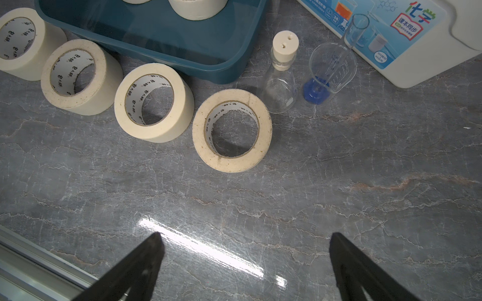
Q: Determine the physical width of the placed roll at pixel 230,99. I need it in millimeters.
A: 116
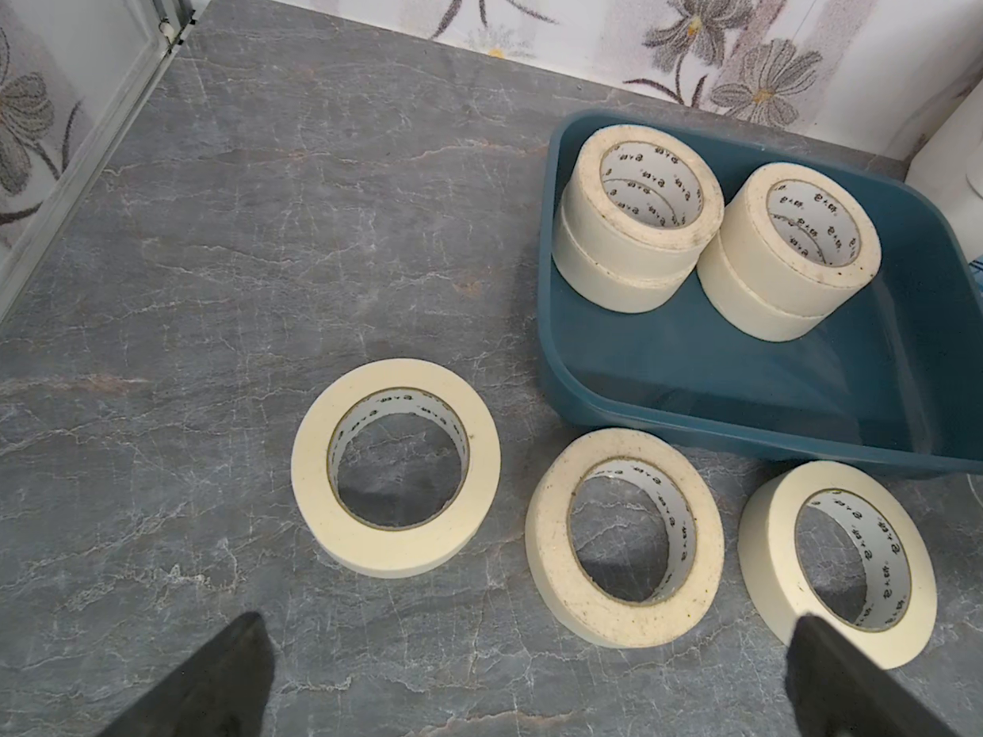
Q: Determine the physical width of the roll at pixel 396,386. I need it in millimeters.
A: 115
